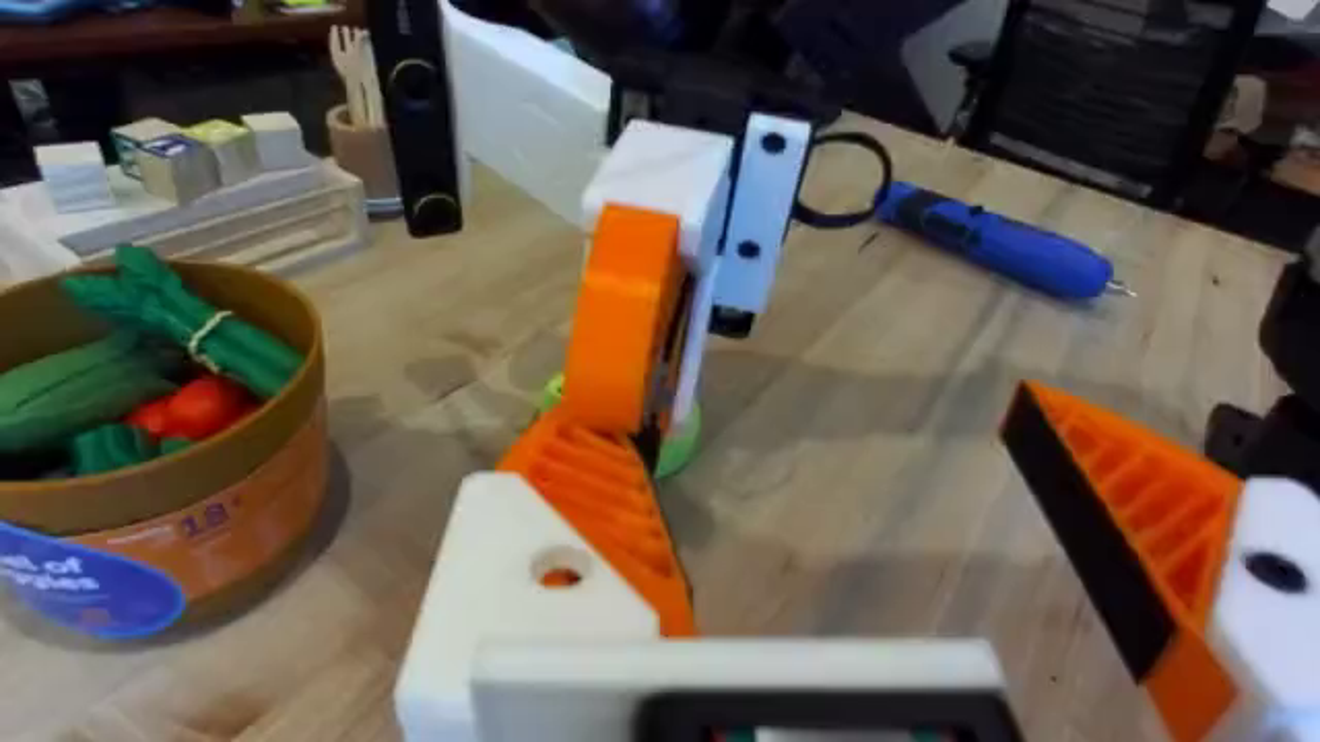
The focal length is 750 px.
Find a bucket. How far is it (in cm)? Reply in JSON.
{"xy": [186, 485], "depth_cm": 24.9}
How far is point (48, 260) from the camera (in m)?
0.408
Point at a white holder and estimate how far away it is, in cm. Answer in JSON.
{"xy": [244, 227], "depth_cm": 48.7}
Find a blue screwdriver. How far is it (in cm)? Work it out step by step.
Pixel: (991, 233)
Edges: (886, 198), (1112, 288)
Span in the image = √((1112 - 886)² + (288 - 198)²) = 243 px
Physical span ≈ 19.8 cm
Distance = focal length × physical span / span in the image = 750 × 19.8 / 243 = 61.1 cm
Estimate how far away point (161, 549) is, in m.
0.258
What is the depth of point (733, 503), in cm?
39.2
